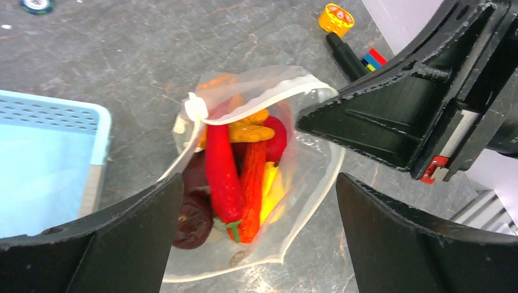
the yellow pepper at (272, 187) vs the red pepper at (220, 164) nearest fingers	the red pepper
